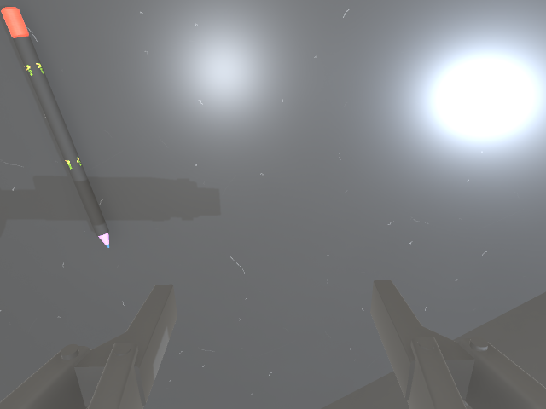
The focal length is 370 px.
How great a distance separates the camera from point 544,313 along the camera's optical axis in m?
0.50

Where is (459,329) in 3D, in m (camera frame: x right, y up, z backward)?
(0.137, -0.092, -0.271)

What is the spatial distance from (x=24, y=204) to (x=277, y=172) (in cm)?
15.7

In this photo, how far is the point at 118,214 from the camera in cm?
23.0

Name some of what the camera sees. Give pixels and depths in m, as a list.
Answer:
- pen [55,119]: 0.200 m

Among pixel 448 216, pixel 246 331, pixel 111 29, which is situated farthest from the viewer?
pixel 246 331

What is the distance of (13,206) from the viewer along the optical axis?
22.7 cm

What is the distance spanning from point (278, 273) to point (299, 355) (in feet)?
0.24

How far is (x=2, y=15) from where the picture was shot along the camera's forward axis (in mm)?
187

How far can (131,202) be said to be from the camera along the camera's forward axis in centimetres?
22.7

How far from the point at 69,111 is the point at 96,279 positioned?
0.11m

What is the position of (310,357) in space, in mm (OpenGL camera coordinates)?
(29, -116, -278)

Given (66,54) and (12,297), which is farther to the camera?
(12,297)

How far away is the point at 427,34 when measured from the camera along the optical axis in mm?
195

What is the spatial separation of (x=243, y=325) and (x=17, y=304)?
0.512ft

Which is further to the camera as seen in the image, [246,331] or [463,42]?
[246,331]

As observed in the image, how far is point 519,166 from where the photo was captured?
0.22 m

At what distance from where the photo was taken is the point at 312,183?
8.88 inches
